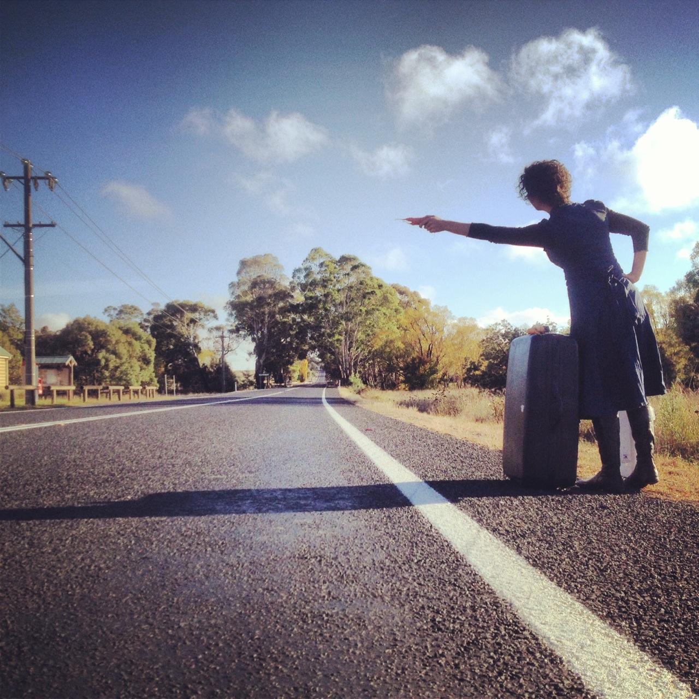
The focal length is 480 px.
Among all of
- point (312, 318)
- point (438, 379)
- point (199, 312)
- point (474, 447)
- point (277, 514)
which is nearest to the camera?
point (277, 514)

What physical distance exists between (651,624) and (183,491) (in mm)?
2444

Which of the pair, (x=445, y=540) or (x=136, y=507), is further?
(x=136, y=507)

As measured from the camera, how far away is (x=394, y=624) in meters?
1.32

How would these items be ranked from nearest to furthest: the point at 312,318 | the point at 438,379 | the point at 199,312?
the point at 438,379 < the point at 312,318 < the point at 199,312

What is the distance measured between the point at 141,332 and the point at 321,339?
1923 cm

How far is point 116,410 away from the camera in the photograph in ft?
33.5

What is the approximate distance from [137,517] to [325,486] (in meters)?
1.17

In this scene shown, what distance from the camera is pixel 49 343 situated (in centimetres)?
4162

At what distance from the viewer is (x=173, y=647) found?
120cm

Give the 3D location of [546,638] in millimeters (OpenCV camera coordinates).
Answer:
(515, 754, 1244)

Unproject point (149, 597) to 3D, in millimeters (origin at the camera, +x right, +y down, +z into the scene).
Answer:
(-618, 766, 1471)

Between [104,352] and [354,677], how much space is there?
1835 inches

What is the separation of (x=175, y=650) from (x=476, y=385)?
65.6ft

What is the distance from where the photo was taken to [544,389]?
3.13 meters

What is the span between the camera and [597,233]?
3.11 m

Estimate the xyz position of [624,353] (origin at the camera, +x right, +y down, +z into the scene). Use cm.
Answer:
(174, 3, 302)

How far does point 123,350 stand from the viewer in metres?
43.0

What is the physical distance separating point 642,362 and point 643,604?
216cm

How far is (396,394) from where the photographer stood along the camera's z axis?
85.4ft

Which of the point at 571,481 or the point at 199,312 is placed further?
the point at 199,312

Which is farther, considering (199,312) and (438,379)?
(199,312)

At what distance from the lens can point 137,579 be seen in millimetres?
1613
